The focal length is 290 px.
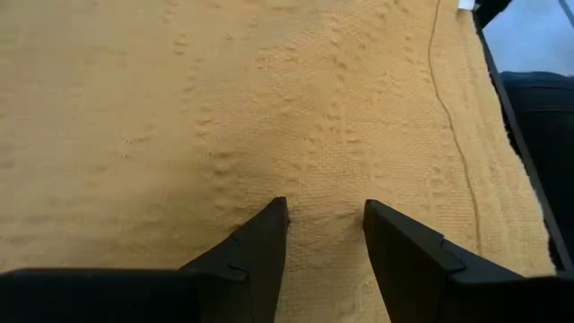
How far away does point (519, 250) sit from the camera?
0.416 feet

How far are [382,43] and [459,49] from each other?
2.19 inches

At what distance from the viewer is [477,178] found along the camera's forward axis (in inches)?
5.33

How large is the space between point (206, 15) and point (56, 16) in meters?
0.060

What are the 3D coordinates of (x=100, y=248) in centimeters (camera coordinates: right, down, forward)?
(-5.9, 2.7, 9.0)

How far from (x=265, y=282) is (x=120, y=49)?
0.359 feet

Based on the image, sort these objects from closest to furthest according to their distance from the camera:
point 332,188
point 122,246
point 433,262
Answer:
point 433,262, point 122,246, point 332,188

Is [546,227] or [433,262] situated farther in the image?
[546,227]

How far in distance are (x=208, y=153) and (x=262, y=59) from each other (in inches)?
2.03

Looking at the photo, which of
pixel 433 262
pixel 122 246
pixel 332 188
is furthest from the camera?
pixel 332 188

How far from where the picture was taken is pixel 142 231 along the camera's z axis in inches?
3.74

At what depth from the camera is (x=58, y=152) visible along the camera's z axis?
0.098 metres

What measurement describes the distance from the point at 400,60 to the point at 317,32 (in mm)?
48

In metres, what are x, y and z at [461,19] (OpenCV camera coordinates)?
(0.109, -0.092, 0.182)

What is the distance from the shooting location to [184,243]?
0.319ft

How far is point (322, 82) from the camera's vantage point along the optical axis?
132mm

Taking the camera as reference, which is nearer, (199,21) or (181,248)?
(181,248)

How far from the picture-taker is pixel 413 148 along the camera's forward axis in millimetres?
133

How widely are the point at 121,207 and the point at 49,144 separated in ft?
0.110

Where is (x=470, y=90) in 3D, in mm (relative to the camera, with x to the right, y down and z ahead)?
(101, -41, 160)

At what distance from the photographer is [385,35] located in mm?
155

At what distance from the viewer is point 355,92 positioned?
0.137 metres
